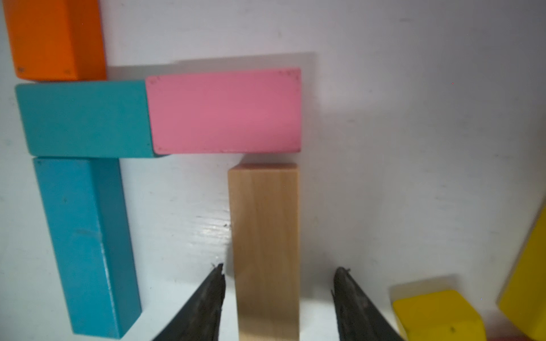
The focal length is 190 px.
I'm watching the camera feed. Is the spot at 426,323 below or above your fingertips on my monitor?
Below.
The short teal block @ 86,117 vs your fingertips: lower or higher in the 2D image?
Higher.
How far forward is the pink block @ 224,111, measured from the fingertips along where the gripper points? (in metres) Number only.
0.012
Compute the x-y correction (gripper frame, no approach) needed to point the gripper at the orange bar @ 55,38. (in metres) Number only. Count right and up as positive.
[-0.090, 0.097]
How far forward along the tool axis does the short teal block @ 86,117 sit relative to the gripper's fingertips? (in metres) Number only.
0.017
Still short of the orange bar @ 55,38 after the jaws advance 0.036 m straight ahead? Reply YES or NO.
NO.
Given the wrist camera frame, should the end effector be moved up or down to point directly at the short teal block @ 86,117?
up
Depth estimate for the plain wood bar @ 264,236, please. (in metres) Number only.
0.082
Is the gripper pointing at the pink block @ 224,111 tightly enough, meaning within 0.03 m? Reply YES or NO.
NO.
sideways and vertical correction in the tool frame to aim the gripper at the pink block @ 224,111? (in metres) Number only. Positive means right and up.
[-0.024, 0.074]
